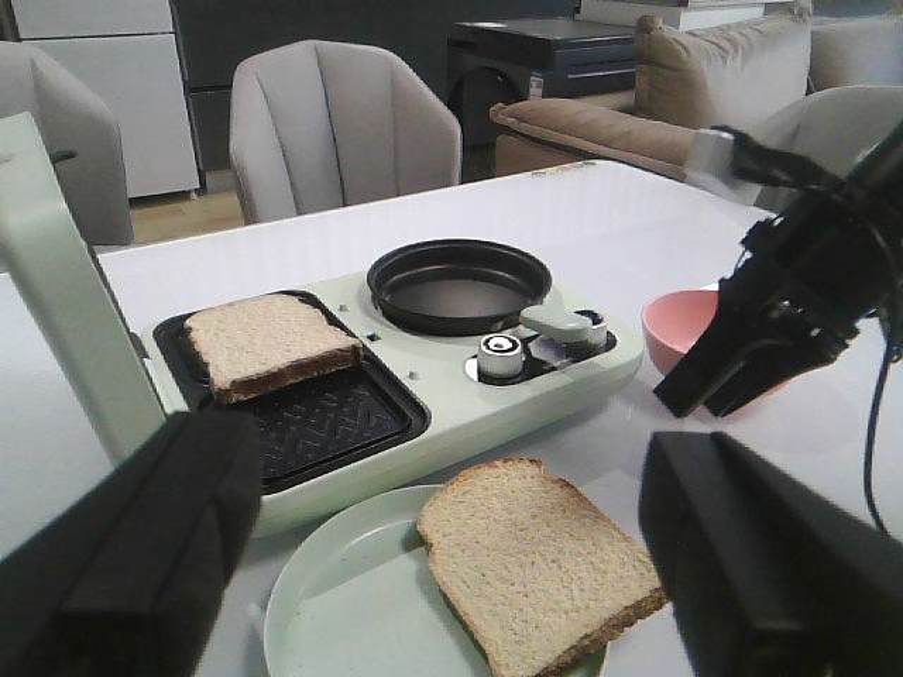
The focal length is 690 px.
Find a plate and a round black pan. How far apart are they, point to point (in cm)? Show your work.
Plate: at (339, 605), depth ≈ 39.7 cm
Round black pan: at (460, 282), depth ≈ 65.8 cm
Offset across the image ≈ 20.6 cm
Depth offset = 65.8 − 39.7 = 26.1 cm
Total distance = √(offset across the image² + depth offset²) = √(20.6² + 26.1²) = 33.3 cm
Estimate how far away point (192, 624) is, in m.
0.079
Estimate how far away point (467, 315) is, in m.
0.595
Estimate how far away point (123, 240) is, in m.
1.625
